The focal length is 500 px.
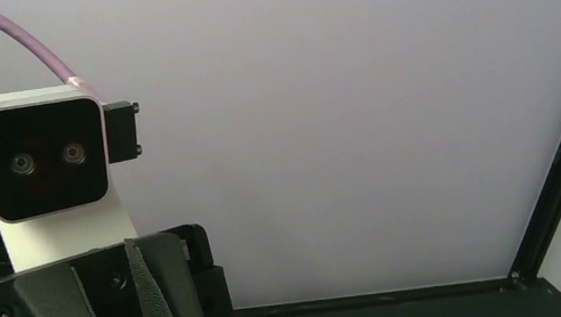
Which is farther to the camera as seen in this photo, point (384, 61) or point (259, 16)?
point (384, 61)

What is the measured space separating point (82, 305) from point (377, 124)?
611 mm

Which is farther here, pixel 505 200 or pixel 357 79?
pixel 505 200

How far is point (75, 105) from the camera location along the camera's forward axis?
0.532 feet

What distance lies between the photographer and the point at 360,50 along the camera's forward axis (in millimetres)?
656

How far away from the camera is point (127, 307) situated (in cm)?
15.9

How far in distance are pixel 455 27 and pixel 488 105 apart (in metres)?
0.140

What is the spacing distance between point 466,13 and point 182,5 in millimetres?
371

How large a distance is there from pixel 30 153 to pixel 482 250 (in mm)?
869

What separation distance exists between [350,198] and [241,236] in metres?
0.172

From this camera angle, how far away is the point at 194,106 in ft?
2.034

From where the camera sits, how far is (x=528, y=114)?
78.9 centimetres

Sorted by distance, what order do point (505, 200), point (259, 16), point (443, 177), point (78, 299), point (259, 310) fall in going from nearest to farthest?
point (78, 299), point (259, 16), point (259, 310), point (443, 177), point (505, 200)

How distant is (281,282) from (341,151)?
0.783 feet

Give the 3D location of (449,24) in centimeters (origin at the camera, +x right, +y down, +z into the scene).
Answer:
(21.7, -17.5, 67.8)

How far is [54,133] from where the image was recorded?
6.30 inches

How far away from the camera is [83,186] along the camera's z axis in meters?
0.171

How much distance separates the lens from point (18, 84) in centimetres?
53.9

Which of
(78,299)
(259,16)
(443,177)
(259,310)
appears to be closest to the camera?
(78,299)

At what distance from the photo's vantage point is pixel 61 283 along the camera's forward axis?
0.487 ft

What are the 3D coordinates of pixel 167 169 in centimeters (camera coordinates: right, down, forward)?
(-15.2, 1.5, 64.8)

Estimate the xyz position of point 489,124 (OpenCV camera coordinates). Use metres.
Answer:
(0.303, -0.050, 0.776)

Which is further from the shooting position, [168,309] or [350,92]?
[350,92]
